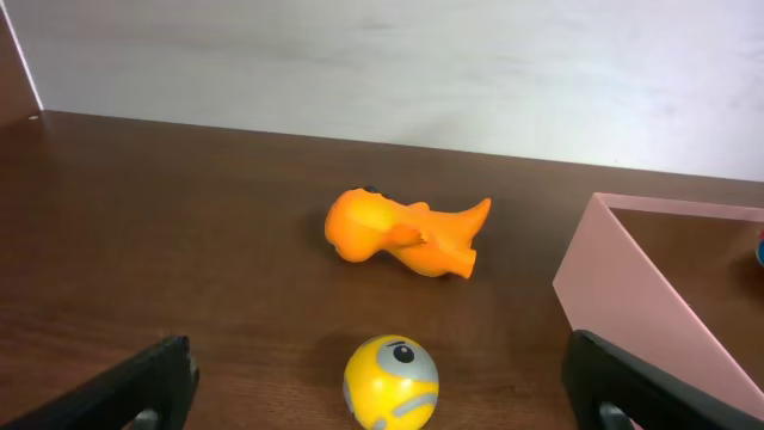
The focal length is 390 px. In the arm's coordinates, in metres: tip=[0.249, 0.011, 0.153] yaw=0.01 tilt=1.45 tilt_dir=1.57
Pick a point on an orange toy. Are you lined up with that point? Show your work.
Orange toy: pixel (425, 237)
Spot straight below the gripper: below the picture
Offset right in the picture ~ 0.045 m
Offset up in the picture ~ 0.199 m
Picture right, in the arm's axes = (cos(yaw), sin(yaw)) = (cos(0.01), sin(0.01)) = (1.000, 0.010)
Picture up, in the arm's axes = (-sin(yaw), cos(yaw)) = (-0.010, 1.000)
Move = offset right * picture right + offset up * picture up = 0.045 * (1.000, 0.010) + 0.199 * (-0.010, 1.000) = (0.043, 0.199) m
Target = tip + move = (0.249, 0.011) + (0.043, 0.199) = (0.292, 0.210) m
Length of the move = sqrt(0.043**2 + 0.199**2) = 0.204 m
Lined up (within 0.02 m)? 0.204 >= 0.02, so no
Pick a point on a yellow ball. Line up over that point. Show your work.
Yellow ball: pixel (390, 372)
Spot straight below the gripper: below the picture
Offset right in the picture ~ 0.016 m
Offset up in the picture ~ 0.074 m
Picture right, in the arm's axes = (cos(yaw), sin(yaw)) = (cos(0.01), sin(0.01)) = (1.000, 0.010)
Picture up, in the arm's axes = (-sin(yaw), cos(yaw)) = (-0.010, 1.000)
Move = offset right * picture right + offset up * picture up = 0.016 * (1.000, 0.010) + 0.074 * (-0.010, 1.000) = (0.015, 0.074) m
Target = tip + move = (0.249, 0.011) + (0.015, 0.074) = (0.264, 0.085) m
Length of the move = sqrt(0.015**2 + 0.074**2) = 0.076 m
Lined up before moving (within 0.02 m)? 0.076 >= 0.02, so no
